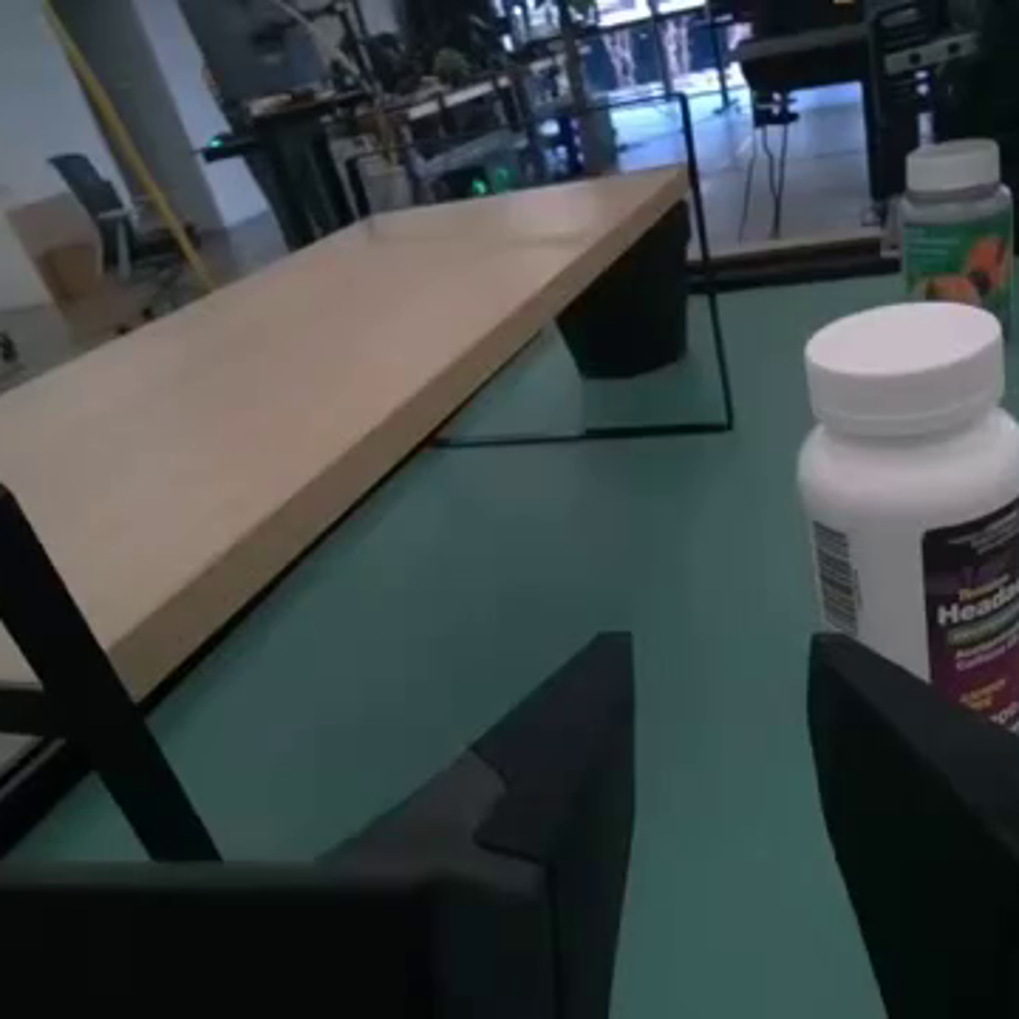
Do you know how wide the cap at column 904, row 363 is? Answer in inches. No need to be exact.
2 in

